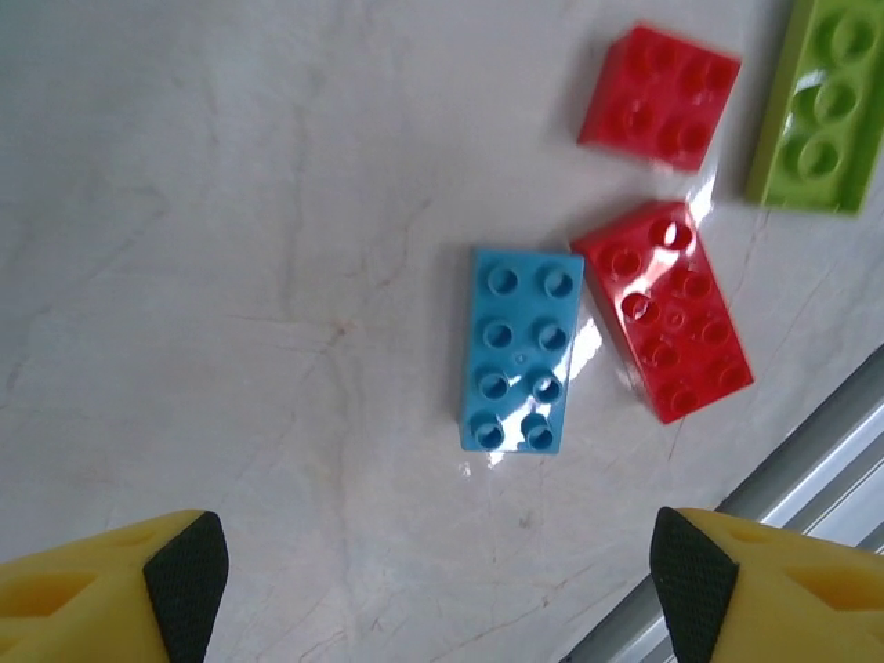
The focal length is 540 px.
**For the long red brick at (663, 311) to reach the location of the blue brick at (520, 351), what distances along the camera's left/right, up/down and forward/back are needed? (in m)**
Left: 0.043 metres, down: 0.012 metres, forward: 0.003 metres

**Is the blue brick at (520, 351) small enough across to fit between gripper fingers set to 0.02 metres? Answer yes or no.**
No

